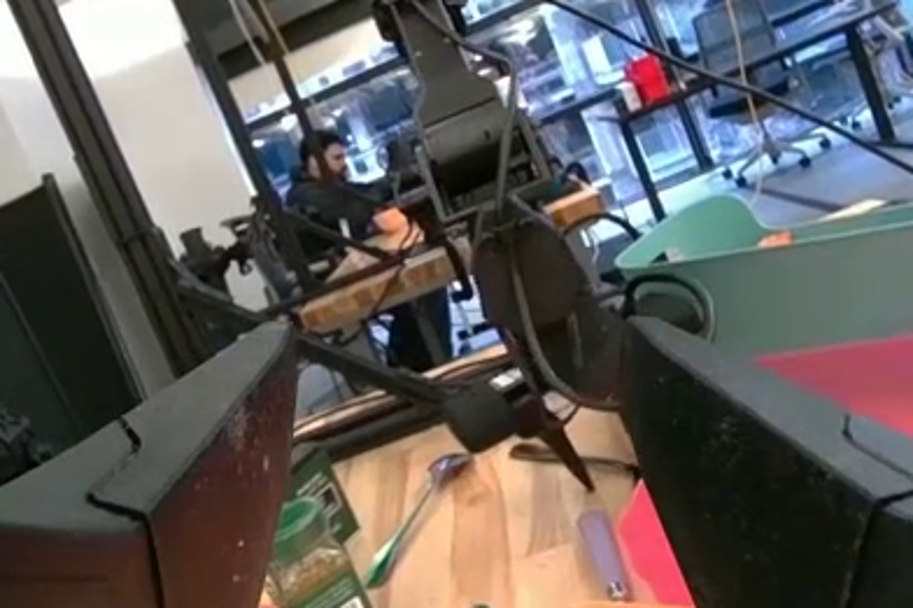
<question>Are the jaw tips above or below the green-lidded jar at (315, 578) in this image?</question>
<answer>The jaw tips appear above the green-lidded jar at (315, 578) in the image.</answer>
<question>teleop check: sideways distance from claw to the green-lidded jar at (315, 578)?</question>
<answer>About 6 centimeters to the left, I think.</answer>
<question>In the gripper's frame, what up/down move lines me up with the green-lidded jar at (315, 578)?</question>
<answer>The gripper should go 27 centimeters down.</answer>
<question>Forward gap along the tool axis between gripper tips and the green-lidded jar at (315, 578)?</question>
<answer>It's 23 centimeters.</answer>
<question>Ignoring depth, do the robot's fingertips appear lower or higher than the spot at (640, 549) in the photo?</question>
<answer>The robot's fingertips are higher in the photo.</answer>
